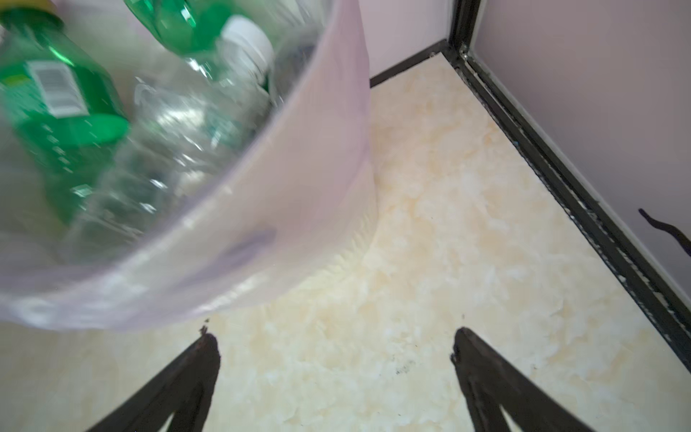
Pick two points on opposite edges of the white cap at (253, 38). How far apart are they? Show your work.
True size ≈ 1.8 cm
Opposite edges: (244, 49), (261, 29)
Size in pixels = √((261 − 244)² + (49 − 29)²) = 26 px
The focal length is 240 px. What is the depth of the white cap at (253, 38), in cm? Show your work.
Depth = focal length × true size / size in pixels = 240 × 1.8 / 26 = 16.6 cm
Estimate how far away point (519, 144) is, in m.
0.365
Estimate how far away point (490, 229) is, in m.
0.325
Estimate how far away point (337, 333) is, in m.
0.333
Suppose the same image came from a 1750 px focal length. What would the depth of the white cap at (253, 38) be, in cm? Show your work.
Depth = focal length × true size / size in pixels = 1750 × 1.8 / 26 = 121.2 cm
